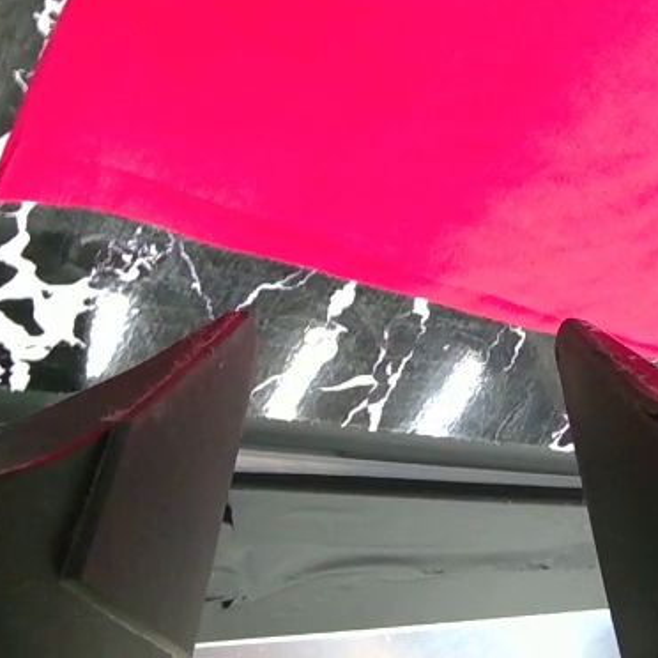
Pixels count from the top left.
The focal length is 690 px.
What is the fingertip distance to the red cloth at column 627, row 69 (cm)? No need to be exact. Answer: Something like 13 cm.
